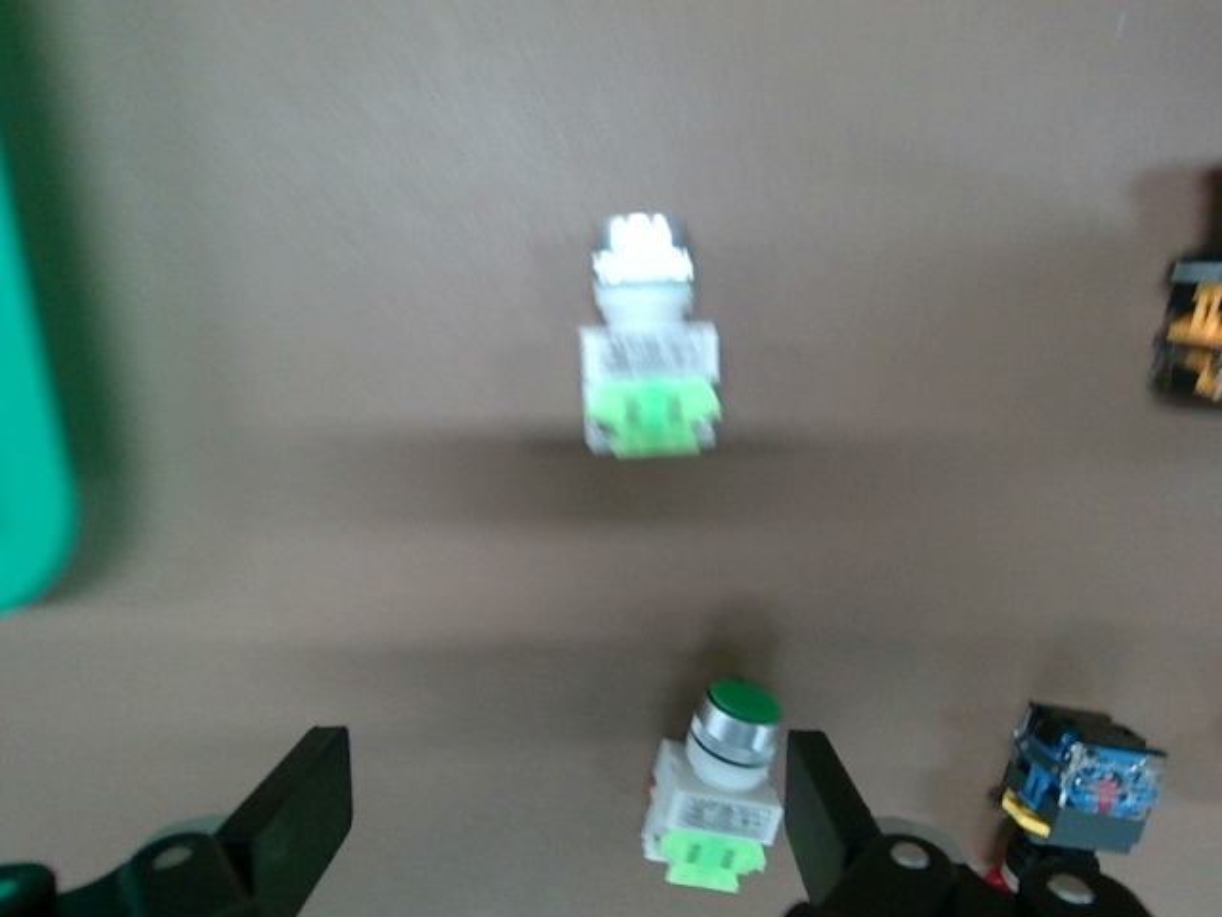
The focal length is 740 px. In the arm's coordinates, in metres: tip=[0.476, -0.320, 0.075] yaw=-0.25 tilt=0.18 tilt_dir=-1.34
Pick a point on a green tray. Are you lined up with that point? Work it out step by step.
Green tray: at (35, 472)
Going straight down, the gripper lands at: (564, 597)
Offset right in the image ≈ -0.133 m
Offset up in the image ≈ 0.056 m
Image right, in the arm's axes = (cos(yaw), sin(yaw)) = (cos(-0.25), sin(-0.25)) = (0.969, -0.247)
Image up, in the arm's axes = (-sin(yaw), cos(yaw)) = (0.247, 0.969)
Move = offset right × image right + offset up × image up = -0.133 × (0.969, -0.247) + 0.056 × (0.247, 0.969) = (-0.115, 0.087) m
Goal = tip + move = (0.476, -0.320) + (-0.115, 0.087) = (0.361, -0.233) m
Distance to move = √((-0.115)² + 0.087²) = 0.144 m
Lined up (within 0.02 m)? 0.144 ≥ 0.02, so no
